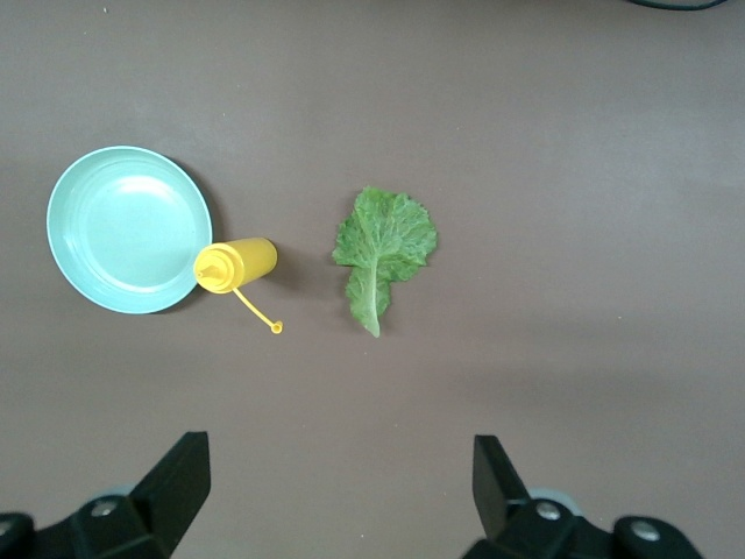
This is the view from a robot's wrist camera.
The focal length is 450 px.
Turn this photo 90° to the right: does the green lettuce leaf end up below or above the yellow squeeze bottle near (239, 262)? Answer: below
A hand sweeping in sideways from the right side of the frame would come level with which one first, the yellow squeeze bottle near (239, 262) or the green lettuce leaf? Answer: the green lettuce leaf
